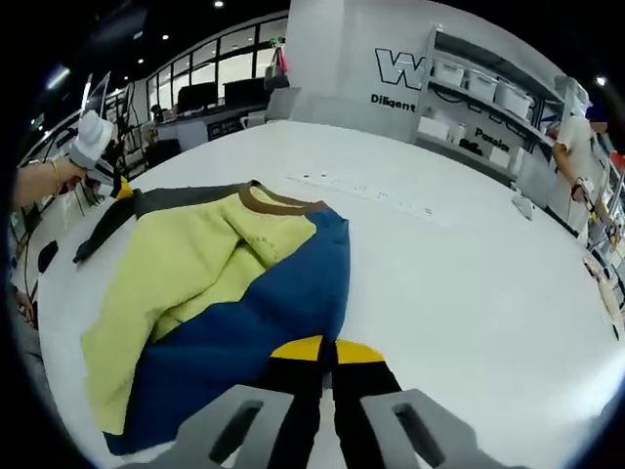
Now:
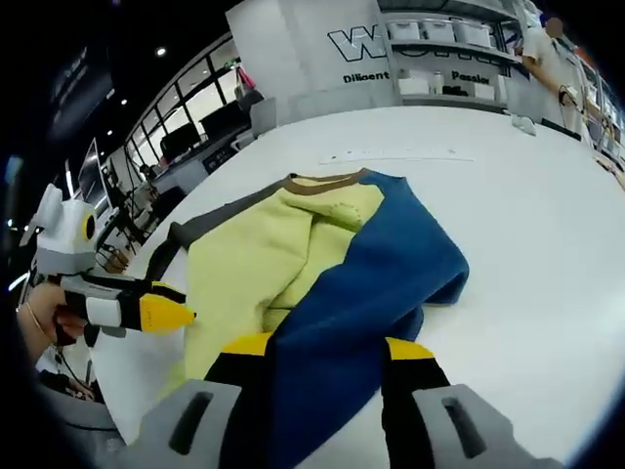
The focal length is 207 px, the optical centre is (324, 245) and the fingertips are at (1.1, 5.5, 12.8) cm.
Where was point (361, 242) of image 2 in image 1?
[259, 286]
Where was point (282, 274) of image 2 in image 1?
[186, 287]
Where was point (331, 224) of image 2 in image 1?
[250, 253]
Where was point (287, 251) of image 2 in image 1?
[204, 265]
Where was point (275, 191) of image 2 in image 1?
[229, 195]
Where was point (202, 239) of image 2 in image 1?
[152, 216]
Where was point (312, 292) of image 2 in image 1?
[199, 317]
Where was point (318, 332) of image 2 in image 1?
[189, 357]
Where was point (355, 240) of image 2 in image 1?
[257, 281]
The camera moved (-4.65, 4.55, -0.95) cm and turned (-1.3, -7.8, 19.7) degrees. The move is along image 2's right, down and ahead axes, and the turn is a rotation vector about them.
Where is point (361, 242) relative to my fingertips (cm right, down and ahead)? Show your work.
Match in image 1: (259, 286)
Lens distortion: small
Without the rotation = (259, 286) rotated by (1.3, 7.8, -19.7) degrees = (305, 294)
Parallax in x = 305 - 361 = -56 px
Pixels from centre = 305 - 324 = -19 px
Depth = (focal length * move right - pixels from centre * move ahead) / parallax = (207 * (-4.65) - (-19) * (-0.95)) / (-56) = (-962.55 - 18.05) / (-56) = -980.6 / (-56) = 17.5 cm
Right of the camera = (x - centre x) * depth / focal length = (361 - 324) * 17.5 / 207 = 3.1 cm
Down from the camera = (y - centre y) * depth / focal length = (242 - 245) * 17.5 / 207 = -0.3 cm
Offset = (right, down, depth) - fingertips = (3.1, -0.3, 17.5) - (1.1, 5.5, 12.8) = (2.0, -5.8, 4.7) cm
Between the fingers? no
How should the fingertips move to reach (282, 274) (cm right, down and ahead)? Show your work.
Match in image 1: (186, 287)
Lens distortion: too large to triangulate
Depth ≈ 18.8 cm
Right of the camera = (x - centre x) * depth / focal length = (282 - 324) * 18.8 / 207 = -3.8 cm
Down from the camera = (y - centre y) * depth / focal length = (274 - 245) * 18.8 / 207 = 2.6 cm
Offset = (right, down, depth) - fingertips = (-3.8, 2.6, 18.8) - (1.1, 5.5, 12.8) = (-4.9, -2.9, 6.0) cm
Between the fingers? no
